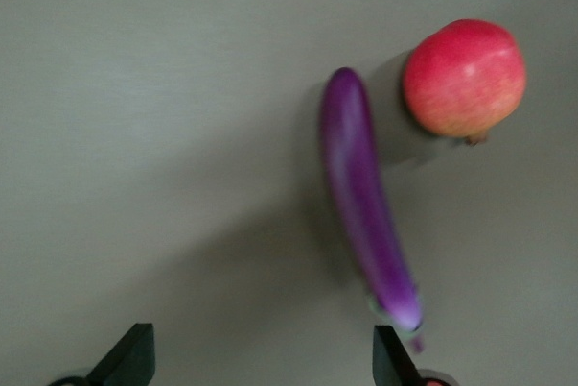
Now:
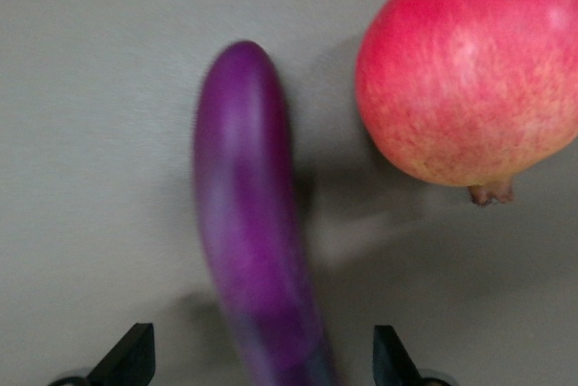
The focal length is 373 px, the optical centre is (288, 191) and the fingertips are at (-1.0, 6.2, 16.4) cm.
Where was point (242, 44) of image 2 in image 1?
[345, 69]
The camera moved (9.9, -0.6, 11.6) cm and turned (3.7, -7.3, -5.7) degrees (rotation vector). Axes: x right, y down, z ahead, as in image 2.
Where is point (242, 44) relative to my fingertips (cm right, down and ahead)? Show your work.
Same point in image 1: (345, 69)
Lens distortion: small
With the camera's turn undone = (345, 69) rotated by (-3.7, 7.3, 5.7) degrees = (404, 101)
Parallax in x = 404 − 242 = 162 px
Pixels from centre = 404 − 288 = 116 px
Depth = (focal length × move right − pixels from centre × move ahead) ÷ parallax = (373 × 9.9 − 116 × 11.6) ÷ 162 = (3692.7 − 1345.6) ÷ 162 = 2347.1 ÷ 162 = 14.5 cm
Right of the camera = (x − centre x) × depth ÷ focal length = (242 − 288) × 14.5 ÷ 373 = -1.8 cm
Down from the camera = (y − centre y) × depth ÷ focal length = (44 − 191) × 14.5 ÷ 373 = -5.7 cm
Offset = (right, down, depth) − fingertips = (-1.8, -5.7, 14.5) − (-1.0, 6.2, 16.4) = (-0.8, -11.9, -1.9) cm
Between the fingers? no
